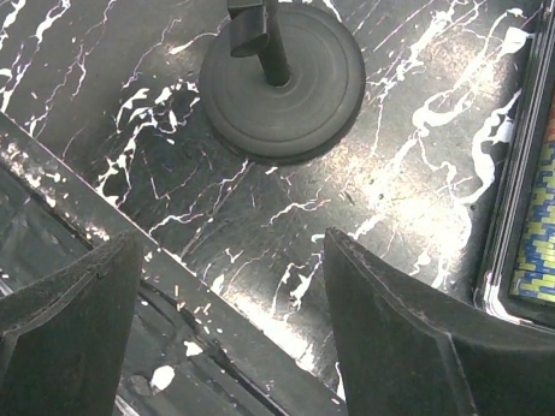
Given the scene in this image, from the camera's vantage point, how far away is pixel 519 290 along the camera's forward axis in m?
0.27

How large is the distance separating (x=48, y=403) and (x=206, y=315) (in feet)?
0.86

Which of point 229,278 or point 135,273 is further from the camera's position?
point 229,278

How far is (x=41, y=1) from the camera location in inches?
14.31

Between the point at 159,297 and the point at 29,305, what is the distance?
262 millimetres

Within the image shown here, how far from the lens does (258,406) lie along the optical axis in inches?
12.57

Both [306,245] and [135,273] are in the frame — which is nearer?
[135,273]

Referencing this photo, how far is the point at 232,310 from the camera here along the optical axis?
326mm

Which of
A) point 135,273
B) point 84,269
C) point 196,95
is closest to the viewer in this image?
point 84,269

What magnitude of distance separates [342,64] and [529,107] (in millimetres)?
116

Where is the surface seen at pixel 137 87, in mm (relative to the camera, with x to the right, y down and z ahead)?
(-106, -92, 346)

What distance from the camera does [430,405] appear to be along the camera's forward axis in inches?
2.88

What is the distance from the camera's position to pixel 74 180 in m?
0.35

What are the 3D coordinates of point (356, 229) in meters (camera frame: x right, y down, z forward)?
(0.052, 0.014, 0.317)

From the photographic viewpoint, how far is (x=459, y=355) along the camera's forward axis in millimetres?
64

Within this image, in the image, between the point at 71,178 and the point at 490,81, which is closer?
the point at 490,81

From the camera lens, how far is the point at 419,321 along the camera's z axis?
81 mm

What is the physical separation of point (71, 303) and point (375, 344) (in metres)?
0.06

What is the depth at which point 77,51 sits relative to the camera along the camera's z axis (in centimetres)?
35.5

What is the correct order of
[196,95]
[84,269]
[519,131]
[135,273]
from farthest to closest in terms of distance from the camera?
[196,95] > [519,131] > [135,273] > [84,269]

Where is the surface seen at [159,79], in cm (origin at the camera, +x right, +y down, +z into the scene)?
(-8.9, -9.6, 34.4)

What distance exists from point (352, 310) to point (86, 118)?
298 millimetres

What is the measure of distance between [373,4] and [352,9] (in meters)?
0.01
